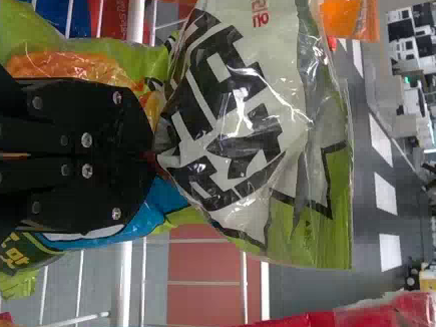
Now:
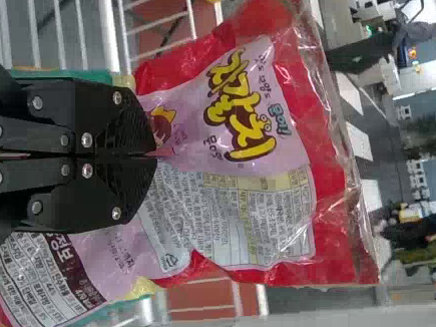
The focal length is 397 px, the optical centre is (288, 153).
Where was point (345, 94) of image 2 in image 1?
[376, 144]
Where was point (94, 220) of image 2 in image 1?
on the gripper
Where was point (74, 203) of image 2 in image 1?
on the gripper
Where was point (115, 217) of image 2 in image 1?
on the gripper
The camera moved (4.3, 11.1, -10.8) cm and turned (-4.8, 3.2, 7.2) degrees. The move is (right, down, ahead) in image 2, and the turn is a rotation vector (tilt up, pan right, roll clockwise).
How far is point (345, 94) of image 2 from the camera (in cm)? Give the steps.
In image 1: (376, 144)
Lens distortion: small
Corrected for the turn = (376, 144) rotated by (4.8, -3.2, -7.2) degrees = (350, 101)
Disparity in y = 101 - 94 = 7 px, too small to triangulate
Depth by eye ≈ 582.1 cm
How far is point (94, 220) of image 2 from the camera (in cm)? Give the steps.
In image 1: it moves with the camera, so can't triangulate
Depth by eye ≈ 13.6 cm
